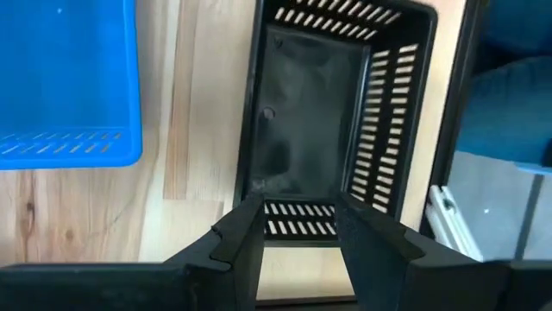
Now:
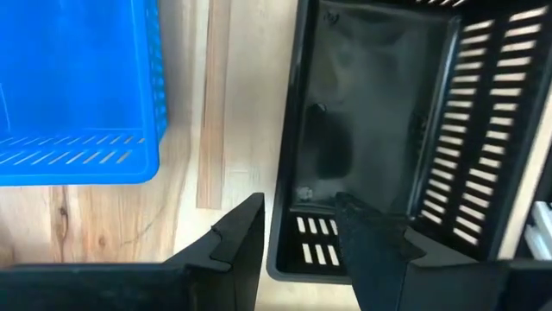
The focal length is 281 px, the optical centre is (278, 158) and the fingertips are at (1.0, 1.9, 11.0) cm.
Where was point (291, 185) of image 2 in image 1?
[247, 177]
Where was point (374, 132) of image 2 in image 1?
[311, 133]
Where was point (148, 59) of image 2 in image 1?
[138, 67]
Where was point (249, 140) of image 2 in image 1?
[211, 139]
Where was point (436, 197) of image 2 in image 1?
[360, 182]
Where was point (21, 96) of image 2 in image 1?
out of view
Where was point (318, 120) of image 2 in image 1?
[268, 124]
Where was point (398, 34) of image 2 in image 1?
[327, 57]
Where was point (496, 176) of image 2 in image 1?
[396, 160]
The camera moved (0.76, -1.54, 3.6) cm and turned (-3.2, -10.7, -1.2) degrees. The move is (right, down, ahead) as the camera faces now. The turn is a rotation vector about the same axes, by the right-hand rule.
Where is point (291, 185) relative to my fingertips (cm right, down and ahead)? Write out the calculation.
Match in image 1: (247, 177)
Lens distortion: small
Corrected for the turn = (247, 177) rotated by (3.2, 10.7, 1.2) degrees = (299, 161)
Shift in y = 161 − 185 = -24 px
Pixels from centre = 161 − 158 = 3 px
Depth = (focal length × move down − pixels from centre × move ahead) ÷ shift = (281 × (-1.54) − 3 × 3.6) ÷ (-24) = (-432.74 − 10.8) ÷ (-24) = -443.54 ÷ (-24) = 18.5 cm
Right of the camera = (x − centre x) × depth ÷ focal length = (291 − 278) × 18.5 ÷ 281 = 0.9 cm
Down from the camera = (y − centre y) × depth ÷ focal length = (185 − 158) × 18.5 ÷ 281 = 1.8 cm
Offset = (right, down, depth) − fingertips = (0.9, 1.8, 18.5) − (1.0, 1.9, 11.0) = (-0.1, -0.1, 7.5) cm
If I closed now, would that point be between the fingertips? no
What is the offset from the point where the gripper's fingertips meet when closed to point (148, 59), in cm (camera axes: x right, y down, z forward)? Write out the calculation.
Match in image 1: (138, 67)
Lens distortion: small
Corrected for the turn = (138, 67) rotated by (3.2, 10.7, 1.2) degrees = (199, 54)
Shift in x = 199 − 148 = 51 px
Pixels from centre = 199 − 278 = -79 px
Depth = (focal length × move right − pixels from centre × move ahead) ÷ shift = (281 × 0.76 − (-79) × 3.6) ÷ 51 = (213.56 − (-284.4)) ÷ 51 = 497.96 ÷ 51 = 9.8 cm
Right of the camera = (x − centre x) × depth ÷ focal length = (148 − 278) × 9.8 ÷ 281 = -4.5 cm
Down from the camera = (y − centre y) × depth ÷ focal length = (59 − 158) × 9.8 ÷ 281 = -3.5 cm
Offset = (right, down, depth) − fingertips = (-4.5, -3.5, 9.8) − (1.0, 1.9, 11.0) = (-5.5, -5.4, -1.2) cm
If I closed now, would that point be between the fingertips? no
